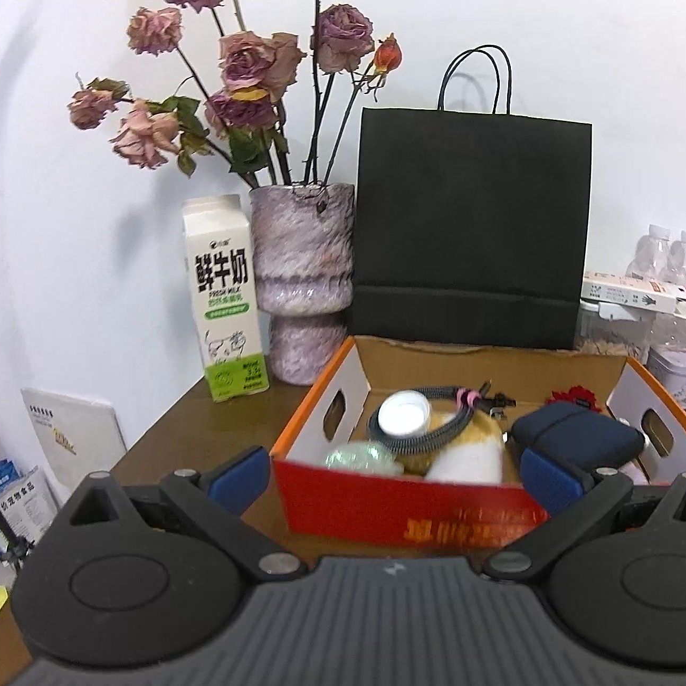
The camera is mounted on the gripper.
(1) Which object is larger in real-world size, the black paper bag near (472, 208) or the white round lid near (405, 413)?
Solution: the black paper bag
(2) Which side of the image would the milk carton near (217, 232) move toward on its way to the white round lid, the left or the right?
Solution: right
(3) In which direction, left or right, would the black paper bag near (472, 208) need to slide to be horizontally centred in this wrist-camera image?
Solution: left
